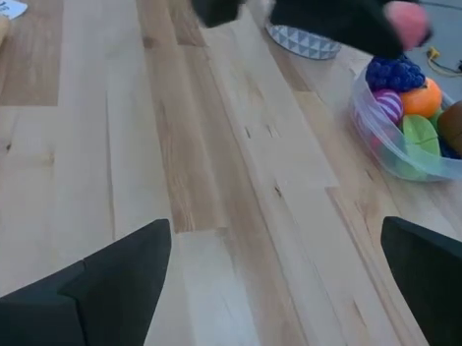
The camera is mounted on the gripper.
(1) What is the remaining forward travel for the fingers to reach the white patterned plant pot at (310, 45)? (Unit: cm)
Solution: To be level with the white patterned plant pot at (310, 45), the gripper must still advance 39.6 cm.
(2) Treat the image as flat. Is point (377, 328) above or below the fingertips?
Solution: Point (377, 328) appears below the fingertips in the image.
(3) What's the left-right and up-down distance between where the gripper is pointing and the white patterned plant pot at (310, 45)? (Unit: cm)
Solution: Centering the claw on the white patterned plant pot at (310, 45) means moving it 7.9 cm right and 6.9 cm up.
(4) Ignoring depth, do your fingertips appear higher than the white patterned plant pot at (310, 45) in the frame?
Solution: No.
